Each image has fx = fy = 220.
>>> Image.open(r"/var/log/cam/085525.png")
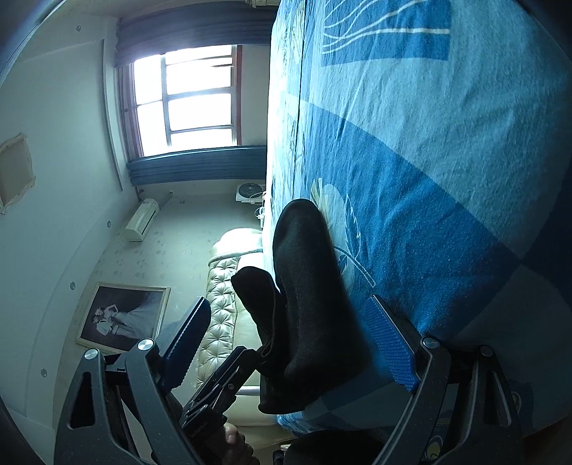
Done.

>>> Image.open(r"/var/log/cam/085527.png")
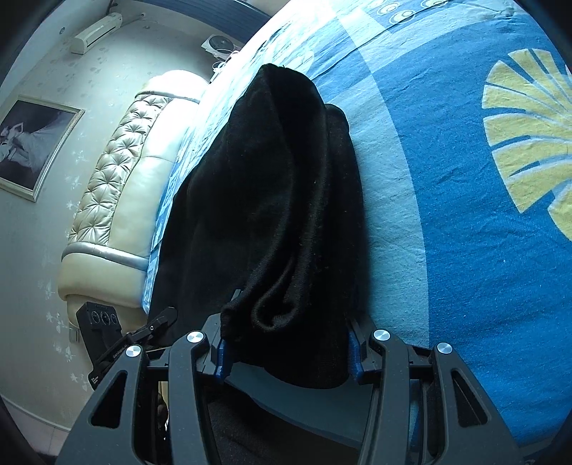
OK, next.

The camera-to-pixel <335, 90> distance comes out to 0.5 feet.
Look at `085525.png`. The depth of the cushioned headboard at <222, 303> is 5.6 feet.
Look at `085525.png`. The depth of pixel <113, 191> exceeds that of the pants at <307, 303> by 7.8 feet.
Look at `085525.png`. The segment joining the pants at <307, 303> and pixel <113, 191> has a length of 12.2 feet.
